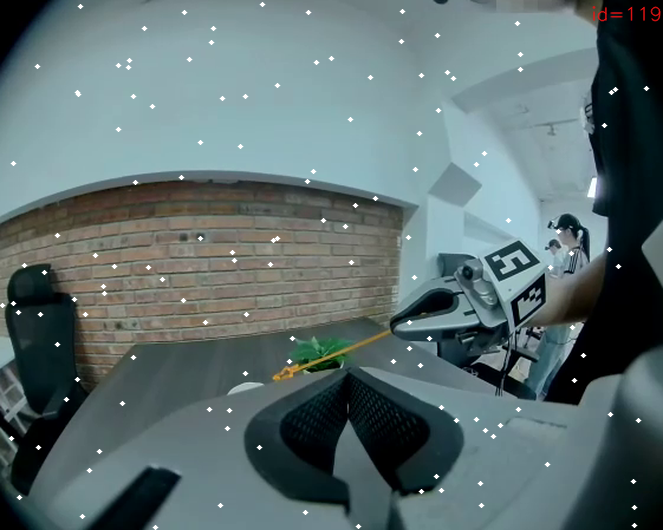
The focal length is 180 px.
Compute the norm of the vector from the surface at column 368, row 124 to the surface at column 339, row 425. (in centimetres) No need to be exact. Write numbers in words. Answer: one hundred four centimetres
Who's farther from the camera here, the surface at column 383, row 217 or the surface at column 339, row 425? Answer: the surface at column 383, row 217
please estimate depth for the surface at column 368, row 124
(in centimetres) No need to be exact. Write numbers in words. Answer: seventy-four centimetres
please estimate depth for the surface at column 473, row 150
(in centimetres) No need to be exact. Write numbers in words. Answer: eighty centimetres
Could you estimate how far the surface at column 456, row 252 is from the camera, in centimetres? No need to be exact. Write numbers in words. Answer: ninety-eight centimetres
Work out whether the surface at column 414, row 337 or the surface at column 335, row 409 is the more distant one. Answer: the surface at column 414, row 337
